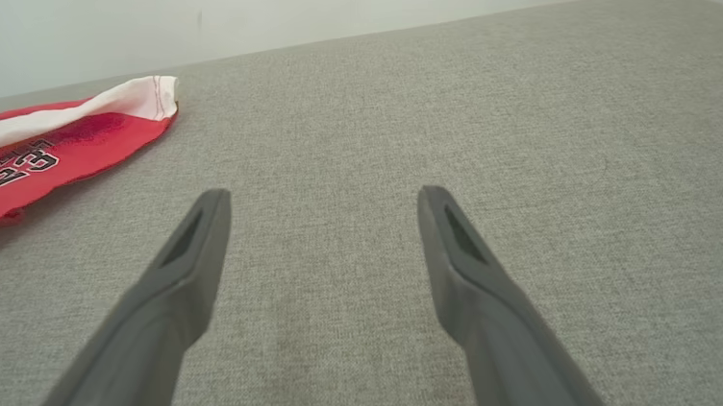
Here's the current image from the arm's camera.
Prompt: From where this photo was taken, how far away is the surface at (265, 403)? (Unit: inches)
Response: About 6.3 in

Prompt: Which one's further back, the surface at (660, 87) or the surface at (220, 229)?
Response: The surface at (660, 87)

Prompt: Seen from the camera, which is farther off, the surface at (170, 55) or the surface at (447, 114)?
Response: The surface at (170, 55)

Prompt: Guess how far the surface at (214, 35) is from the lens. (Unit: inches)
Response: About 21.6 in

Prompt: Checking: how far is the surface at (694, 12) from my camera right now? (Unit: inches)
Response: About 14.8 in

